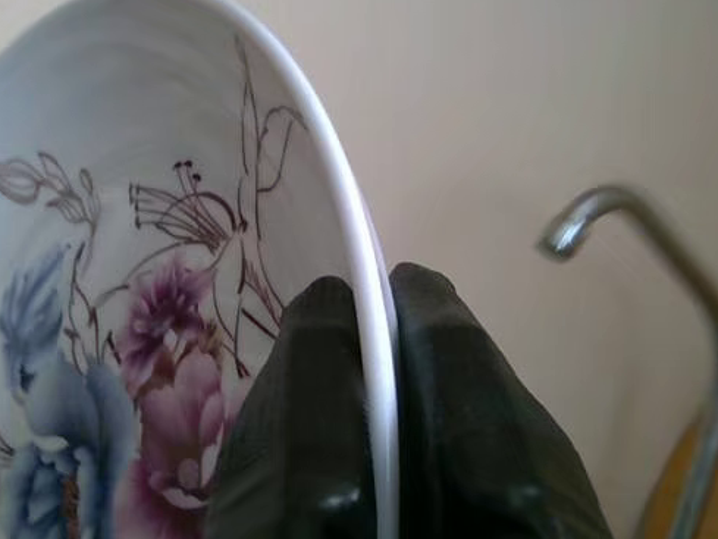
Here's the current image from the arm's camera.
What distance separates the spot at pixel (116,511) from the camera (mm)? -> 132 millimeters
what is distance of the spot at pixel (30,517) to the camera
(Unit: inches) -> 6.0 inches
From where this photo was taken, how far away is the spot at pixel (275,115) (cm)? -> 11.0 centimeters
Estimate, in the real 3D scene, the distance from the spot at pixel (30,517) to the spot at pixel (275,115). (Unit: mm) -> 124 millimeters
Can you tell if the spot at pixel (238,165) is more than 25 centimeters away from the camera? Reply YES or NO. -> NO
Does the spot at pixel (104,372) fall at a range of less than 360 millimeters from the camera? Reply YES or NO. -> YES
